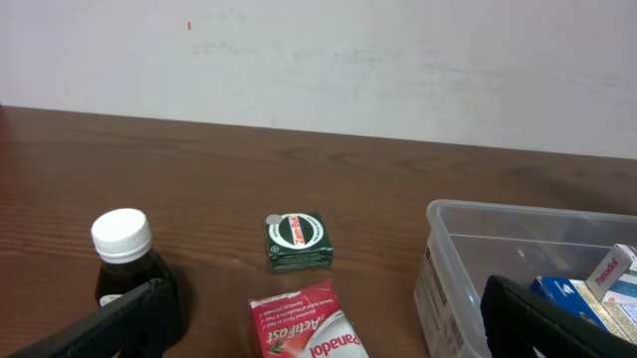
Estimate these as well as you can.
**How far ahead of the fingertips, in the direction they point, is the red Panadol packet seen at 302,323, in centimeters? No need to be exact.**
9 centimeters

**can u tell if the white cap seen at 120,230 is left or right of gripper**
Left

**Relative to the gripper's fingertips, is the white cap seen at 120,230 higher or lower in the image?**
Higher

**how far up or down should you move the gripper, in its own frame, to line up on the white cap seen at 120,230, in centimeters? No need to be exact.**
Down 4 centimeters

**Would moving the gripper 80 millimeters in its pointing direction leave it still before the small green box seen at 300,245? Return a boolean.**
True

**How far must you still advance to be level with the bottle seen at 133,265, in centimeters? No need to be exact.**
8 centimeters

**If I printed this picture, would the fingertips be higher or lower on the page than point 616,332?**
Higher

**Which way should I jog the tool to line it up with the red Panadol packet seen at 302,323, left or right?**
Left

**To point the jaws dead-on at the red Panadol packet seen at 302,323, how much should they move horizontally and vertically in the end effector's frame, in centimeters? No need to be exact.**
Left 1 centimeter; down 12 centimeters

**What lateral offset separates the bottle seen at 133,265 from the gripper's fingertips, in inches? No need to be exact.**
Left 4 inches

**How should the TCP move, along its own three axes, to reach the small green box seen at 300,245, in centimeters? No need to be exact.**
Left 2 centimeters, down 13 centimeters, forward 19 centimeters

